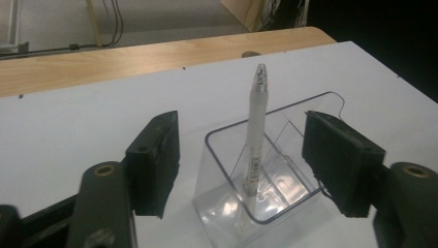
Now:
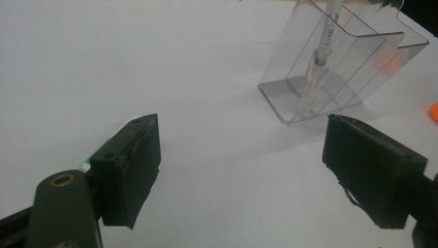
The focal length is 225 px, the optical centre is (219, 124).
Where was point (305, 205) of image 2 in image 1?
out of view
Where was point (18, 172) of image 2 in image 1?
out of view
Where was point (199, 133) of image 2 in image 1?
out of view
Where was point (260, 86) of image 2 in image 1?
[195, 200]
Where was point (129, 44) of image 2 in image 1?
[37, 166]
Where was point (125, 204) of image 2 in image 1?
on the gripper
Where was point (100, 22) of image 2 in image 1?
[4, 137]
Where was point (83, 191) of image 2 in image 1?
on the gripper
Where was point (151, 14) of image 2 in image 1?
[73, 112]
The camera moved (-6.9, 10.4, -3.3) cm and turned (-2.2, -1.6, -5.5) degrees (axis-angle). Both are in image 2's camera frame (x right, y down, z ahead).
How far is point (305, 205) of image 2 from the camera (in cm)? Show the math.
Same point in image 1: out of view, so can't triangulate
Depth: about 17.8 cm
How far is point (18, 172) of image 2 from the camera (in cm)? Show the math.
Same point in image 1: out of view, so can't triangulate
Depth: about 14.9 cm
